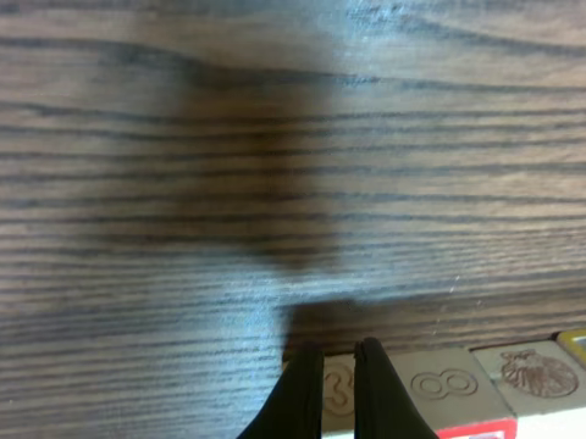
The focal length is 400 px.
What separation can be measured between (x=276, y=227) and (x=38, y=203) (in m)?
0.059

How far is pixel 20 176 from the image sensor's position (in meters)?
0.102

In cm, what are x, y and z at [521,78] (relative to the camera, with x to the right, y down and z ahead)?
(6.0, -3.7, 9.7)

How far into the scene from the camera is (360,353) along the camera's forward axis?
3.46 inches

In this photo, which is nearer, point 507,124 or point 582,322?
point 507,124

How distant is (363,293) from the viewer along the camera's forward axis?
11.6 centimetres

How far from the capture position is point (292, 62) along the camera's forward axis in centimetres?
9.5

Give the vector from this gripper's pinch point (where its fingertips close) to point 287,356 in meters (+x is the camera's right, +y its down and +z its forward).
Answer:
(-0.010, 0.008, 0.028)

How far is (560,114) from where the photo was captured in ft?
0.330

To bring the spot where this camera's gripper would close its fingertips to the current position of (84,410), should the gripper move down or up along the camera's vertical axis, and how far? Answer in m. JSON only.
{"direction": "down", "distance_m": 0.024}

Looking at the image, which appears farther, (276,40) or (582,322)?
(582,322)

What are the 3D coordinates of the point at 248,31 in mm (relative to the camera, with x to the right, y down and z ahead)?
(-10, -43, 92)

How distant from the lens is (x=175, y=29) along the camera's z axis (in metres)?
0.092

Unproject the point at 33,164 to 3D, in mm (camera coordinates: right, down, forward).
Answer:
(-61, -13, 101)

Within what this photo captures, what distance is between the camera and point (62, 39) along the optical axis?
0.092 meters

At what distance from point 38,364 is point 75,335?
0.014 m

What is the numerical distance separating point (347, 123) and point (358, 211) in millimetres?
24

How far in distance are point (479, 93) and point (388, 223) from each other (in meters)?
0.042

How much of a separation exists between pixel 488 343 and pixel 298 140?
91 millimetres

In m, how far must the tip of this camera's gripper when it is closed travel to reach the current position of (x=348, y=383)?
0.021

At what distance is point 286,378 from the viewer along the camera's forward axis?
2.89 inches

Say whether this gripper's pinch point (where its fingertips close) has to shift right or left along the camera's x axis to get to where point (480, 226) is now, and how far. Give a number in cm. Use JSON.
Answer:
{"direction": "right", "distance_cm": 4.6}

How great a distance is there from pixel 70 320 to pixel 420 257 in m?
0.100

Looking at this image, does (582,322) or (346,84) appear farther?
(582,322)

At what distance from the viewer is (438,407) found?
10.3 cm
